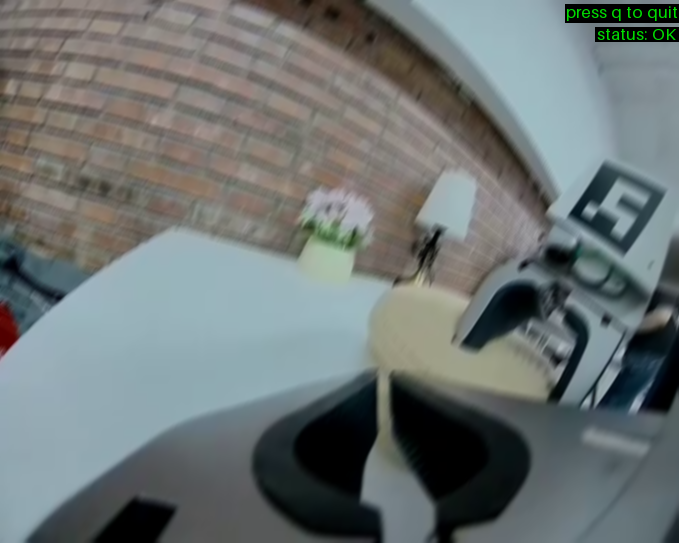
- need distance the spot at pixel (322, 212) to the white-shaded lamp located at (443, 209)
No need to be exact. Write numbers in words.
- thirteen inches
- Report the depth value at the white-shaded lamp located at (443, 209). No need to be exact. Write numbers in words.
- twenty-one inches
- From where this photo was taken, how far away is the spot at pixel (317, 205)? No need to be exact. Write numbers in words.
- nineteen inches
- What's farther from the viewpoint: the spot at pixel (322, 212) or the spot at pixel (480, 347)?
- the spot at pixel (322, 212)
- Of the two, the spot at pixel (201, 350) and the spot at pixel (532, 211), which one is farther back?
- the spot at pixel (532, 211)
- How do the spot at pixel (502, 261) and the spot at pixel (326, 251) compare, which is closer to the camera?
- the spot at pixel (326, 251)
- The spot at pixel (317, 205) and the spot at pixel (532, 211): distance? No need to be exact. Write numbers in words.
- forty-seven inches
